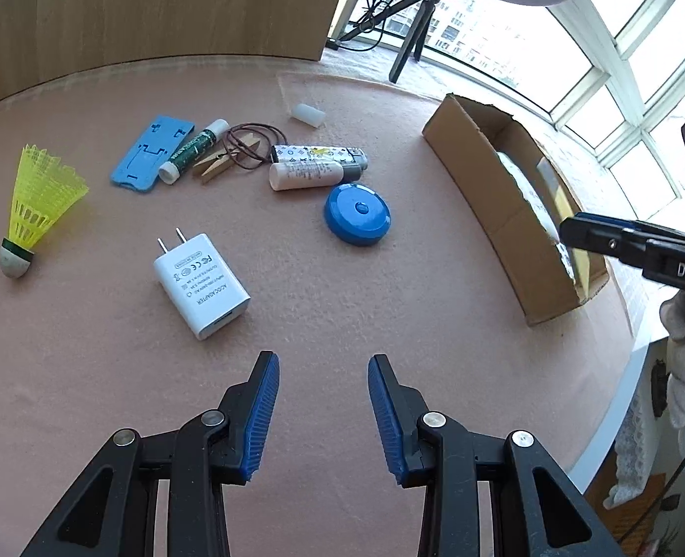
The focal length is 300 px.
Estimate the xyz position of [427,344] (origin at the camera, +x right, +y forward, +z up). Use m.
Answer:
(0.060, 0.206, -0.047)

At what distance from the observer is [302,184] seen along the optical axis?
0.21m

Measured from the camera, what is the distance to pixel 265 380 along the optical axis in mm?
99

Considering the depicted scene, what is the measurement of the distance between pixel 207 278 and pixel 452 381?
17.5cm

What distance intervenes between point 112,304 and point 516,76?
3.279 ft

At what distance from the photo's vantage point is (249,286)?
0.18 meters

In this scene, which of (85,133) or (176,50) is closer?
(85,133)

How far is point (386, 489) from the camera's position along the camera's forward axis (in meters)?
0.15

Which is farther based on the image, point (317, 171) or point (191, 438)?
point (317, 171)

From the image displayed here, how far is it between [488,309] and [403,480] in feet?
0.70

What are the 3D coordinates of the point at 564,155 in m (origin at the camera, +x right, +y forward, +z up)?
(0.656, 0.664, 0.356)

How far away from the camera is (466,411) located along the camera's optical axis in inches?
7.68

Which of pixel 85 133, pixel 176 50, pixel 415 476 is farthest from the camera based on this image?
pixel 176 50

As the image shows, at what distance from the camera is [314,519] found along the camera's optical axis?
0.431 ft

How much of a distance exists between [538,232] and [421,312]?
0.447ft

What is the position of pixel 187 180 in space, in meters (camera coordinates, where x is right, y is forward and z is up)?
(-0.110, 0.190, 0.071)

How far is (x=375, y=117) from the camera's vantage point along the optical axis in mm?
307

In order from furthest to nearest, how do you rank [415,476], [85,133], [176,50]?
[176,50] > [85,133] > [415,476]

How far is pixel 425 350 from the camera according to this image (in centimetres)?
20.3

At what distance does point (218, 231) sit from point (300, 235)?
5.6 cm

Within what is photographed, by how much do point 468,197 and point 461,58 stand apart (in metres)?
0.53

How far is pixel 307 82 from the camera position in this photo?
29.7cm
